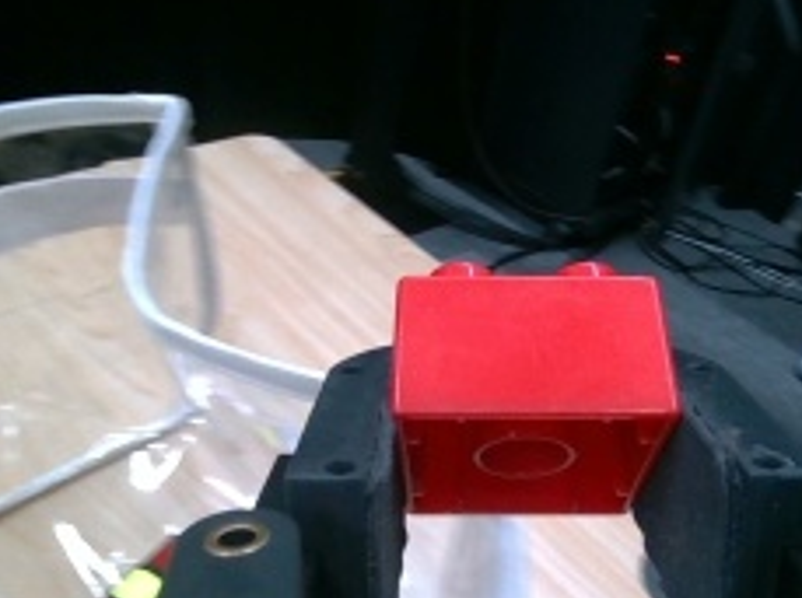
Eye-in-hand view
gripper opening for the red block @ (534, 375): 32 mm
